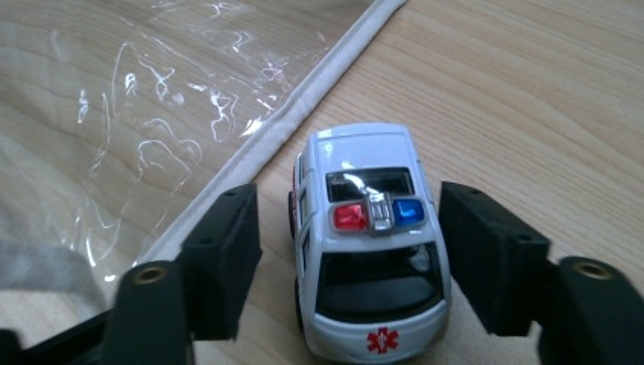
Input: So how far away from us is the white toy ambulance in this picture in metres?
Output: Looks like 0.078 meters.
